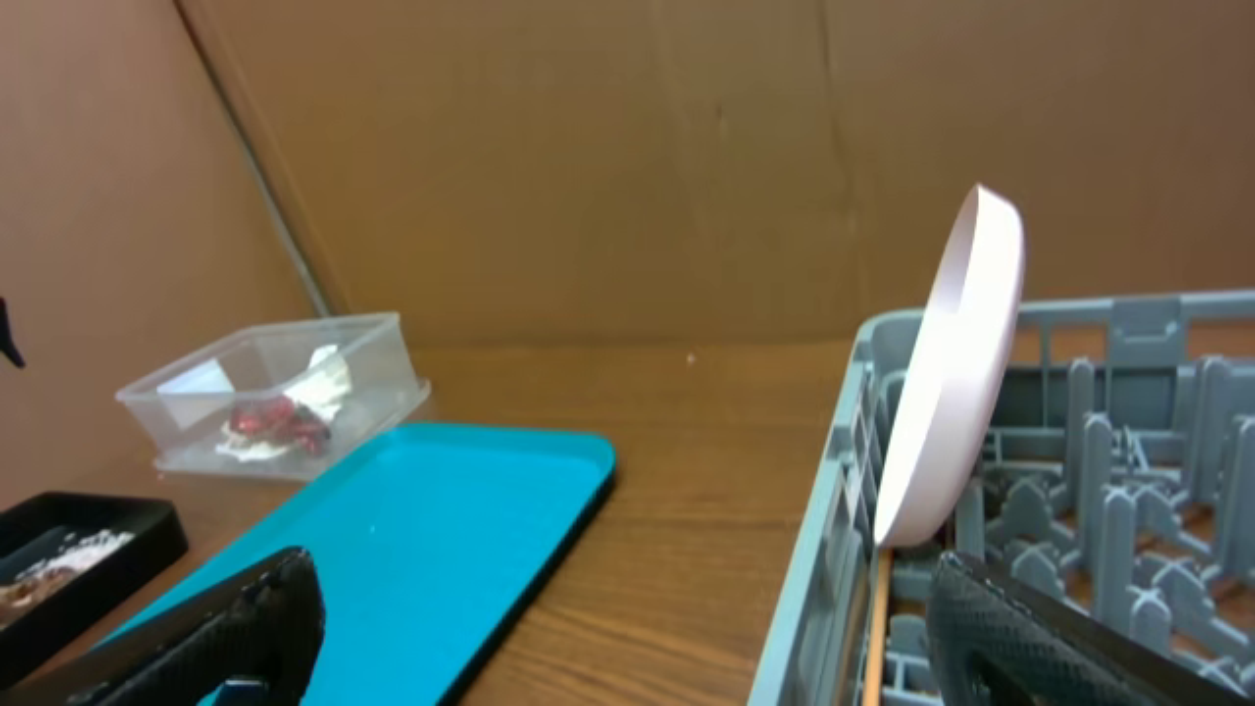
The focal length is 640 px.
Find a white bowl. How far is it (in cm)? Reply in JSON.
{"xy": [961, 352], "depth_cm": 24.0}
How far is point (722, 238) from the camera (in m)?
0.64
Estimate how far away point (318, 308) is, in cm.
105.5
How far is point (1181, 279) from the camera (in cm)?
48.8
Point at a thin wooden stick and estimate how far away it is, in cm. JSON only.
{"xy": [873, 675], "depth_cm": 27.8}
